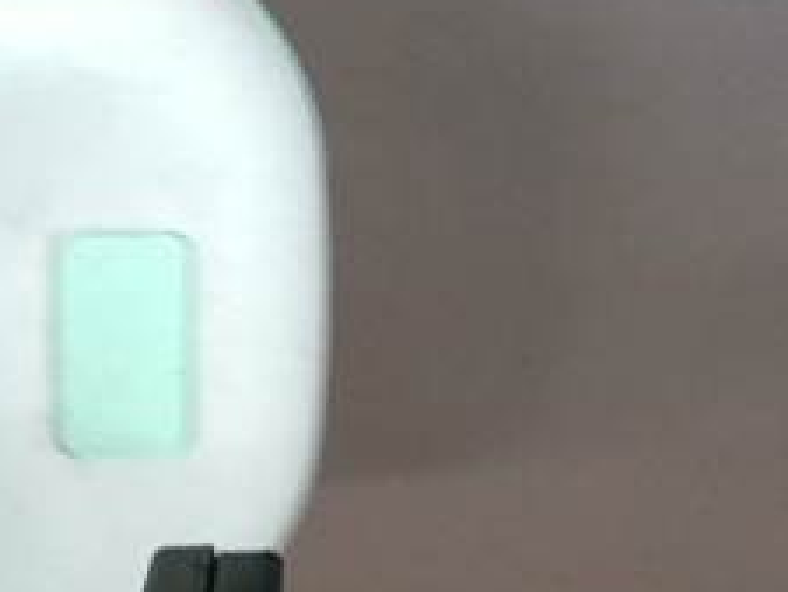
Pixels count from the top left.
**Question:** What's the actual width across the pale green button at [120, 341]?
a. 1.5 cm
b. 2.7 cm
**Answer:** b

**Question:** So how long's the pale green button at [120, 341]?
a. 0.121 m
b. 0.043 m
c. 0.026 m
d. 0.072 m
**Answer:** b

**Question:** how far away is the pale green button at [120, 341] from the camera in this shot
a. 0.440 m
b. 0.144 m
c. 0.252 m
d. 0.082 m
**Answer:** c

